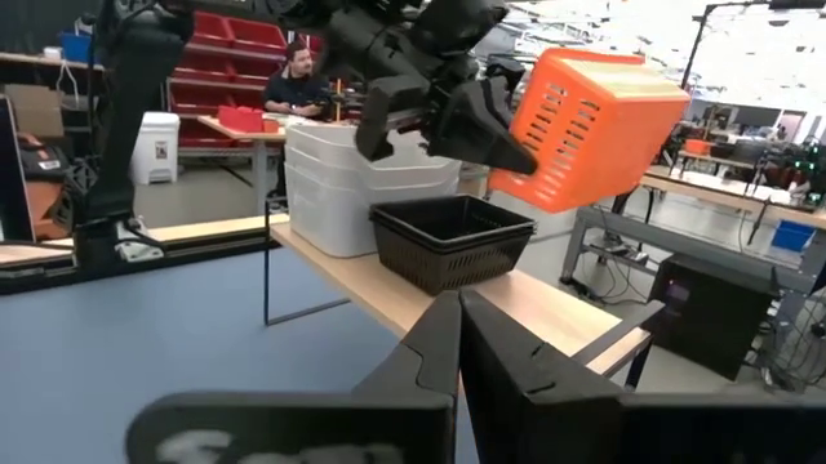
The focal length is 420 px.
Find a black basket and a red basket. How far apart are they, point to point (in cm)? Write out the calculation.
Black basket: at (457, 253), depth ≈ 38.5 cm
Red basket: at (260, 38), depth ≈ 360.5 cm
Gap across the image ≈ 221.7 cm
Depth gap = 360.5 - 38.5 = 322.0 cm
Distance = √(gap across the image² + depth gap²) = √(221.7² + 322.0²) = 390.9 cm
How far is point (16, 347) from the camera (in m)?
0.470
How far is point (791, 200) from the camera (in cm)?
215.9
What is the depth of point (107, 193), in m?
0.589
